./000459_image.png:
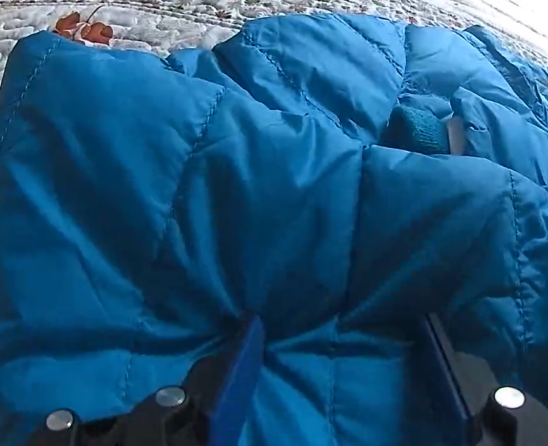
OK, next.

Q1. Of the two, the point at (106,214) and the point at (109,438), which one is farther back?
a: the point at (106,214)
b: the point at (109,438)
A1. a

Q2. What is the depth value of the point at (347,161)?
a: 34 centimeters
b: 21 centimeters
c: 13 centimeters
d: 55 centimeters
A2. c

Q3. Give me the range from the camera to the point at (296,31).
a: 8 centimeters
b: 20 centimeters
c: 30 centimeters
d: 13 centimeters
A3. b

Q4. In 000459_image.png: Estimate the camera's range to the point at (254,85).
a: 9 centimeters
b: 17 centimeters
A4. b

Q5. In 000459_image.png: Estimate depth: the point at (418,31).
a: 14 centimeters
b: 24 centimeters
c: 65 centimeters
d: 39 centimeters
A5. b

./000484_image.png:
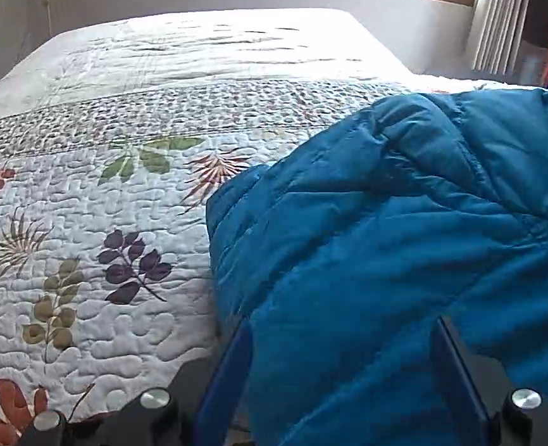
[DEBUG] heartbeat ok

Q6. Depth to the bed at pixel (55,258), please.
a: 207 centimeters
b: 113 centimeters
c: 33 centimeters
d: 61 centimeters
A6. c

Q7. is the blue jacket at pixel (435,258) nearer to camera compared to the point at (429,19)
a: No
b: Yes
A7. b

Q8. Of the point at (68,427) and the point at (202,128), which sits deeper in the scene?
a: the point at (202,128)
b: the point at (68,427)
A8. a

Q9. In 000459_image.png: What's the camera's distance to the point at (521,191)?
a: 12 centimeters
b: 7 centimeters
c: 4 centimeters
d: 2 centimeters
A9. a

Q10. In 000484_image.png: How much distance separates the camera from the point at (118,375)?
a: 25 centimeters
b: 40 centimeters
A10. a

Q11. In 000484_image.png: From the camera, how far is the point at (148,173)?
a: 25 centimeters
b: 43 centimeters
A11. b

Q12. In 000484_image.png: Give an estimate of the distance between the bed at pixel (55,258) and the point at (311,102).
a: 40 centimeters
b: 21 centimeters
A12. a

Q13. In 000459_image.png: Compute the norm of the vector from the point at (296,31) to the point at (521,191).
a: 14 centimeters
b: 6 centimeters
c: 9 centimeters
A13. a

